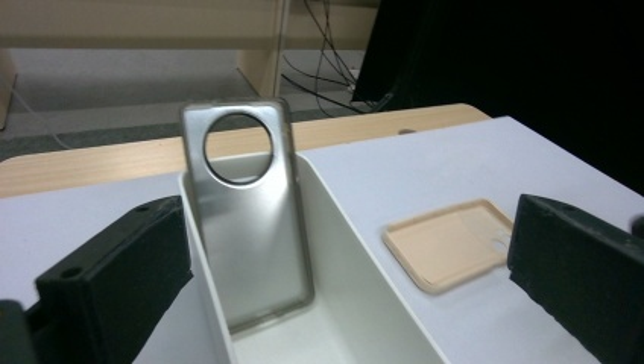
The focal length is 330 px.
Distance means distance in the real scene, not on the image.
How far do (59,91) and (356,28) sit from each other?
1.535 meters

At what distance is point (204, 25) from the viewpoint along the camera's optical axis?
57.02 inches

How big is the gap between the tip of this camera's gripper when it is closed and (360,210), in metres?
0.263

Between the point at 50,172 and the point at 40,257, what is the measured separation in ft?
0.472

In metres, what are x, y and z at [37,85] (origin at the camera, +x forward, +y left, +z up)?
(1.630, 1.418, 0.484)

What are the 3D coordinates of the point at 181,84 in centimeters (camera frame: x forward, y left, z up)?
(190.8, 81.6, 57.3)

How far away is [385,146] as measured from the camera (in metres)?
0.485

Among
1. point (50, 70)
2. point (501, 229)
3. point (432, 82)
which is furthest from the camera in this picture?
point (50, 70)

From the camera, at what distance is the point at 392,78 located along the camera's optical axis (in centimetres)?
157.6

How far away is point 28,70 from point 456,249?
2.265 meters

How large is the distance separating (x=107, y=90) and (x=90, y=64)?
34.0cm

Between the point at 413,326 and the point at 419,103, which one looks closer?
the point at 413,326

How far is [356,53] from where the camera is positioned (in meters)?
1.909

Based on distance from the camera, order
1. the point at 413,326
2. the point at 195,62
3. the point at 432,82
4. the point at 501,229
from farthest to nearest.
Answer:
the point at 195,62
the point at 432,82
the point at 501,229
the point at 413,326

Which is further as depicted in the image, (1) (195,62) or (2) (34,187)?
(1) (195,62)

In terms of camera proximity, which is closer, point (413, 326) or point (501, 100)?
point (413, 326)

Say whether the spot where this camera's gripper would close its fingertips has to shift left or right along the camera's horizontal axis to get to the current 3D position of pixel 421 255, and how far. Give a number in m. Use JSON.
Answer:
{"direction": "right", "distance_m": 0.092}

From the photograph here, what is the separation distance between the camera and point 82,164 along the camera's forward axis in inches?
14.80

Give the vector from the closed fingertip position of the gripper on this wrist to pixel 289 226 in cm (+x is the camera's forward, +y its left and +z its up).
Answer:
(14.5, 3.5, -2.7)

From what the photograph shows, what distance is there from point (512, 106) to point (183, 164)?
118.8 cm

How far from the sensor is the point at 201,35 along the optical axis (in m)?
1.475

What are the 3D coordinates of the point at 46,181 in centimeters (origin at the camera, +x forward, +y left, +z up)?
(34.7, 29.3, 0.1)

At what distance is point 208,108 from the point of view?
0.753 ft

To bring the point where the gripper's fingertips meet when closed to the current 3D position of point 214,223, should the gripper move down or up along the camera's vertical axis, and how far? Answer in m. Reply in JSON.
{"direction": "down", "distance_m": 0.022}

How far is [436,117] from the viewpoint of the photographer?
0.641m

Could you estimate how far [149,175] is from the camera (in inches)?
15.05

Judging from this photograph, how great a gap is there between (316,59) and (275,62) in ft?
1.570
